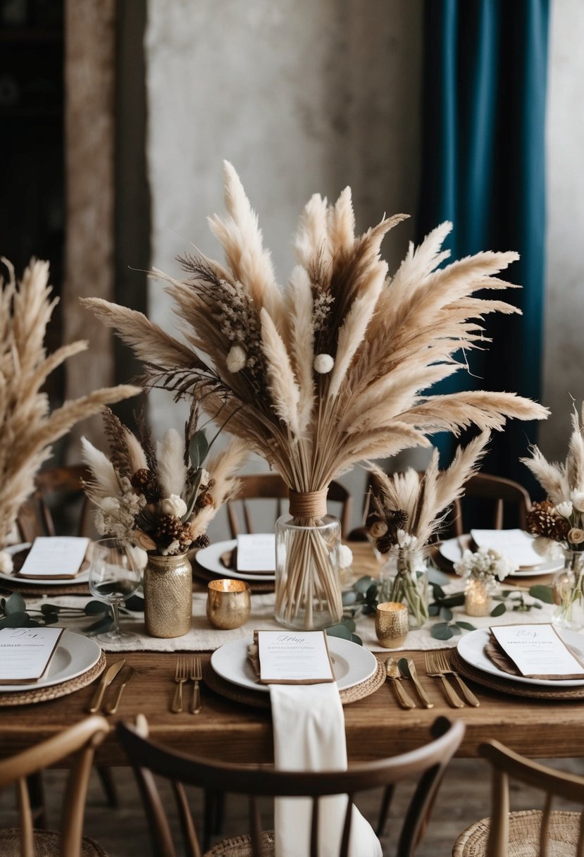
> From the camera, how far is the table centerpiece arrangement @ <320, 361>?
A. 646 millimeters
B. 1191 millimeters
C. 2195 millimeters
C
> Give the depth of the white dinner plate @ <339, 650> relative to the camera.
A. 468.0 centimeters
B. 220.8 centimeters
B
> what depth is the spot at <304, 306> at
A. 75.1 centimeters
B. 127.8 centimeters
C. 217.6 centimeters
C
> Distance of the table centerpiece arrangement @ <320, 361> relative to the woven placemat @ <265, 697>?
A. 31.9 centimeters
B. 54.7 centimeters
B
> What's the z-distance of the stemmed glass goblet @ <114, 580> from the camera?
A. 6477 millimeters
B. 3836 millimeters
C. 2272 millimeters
C
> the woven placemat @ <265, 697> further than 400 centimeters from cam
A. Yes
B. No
B
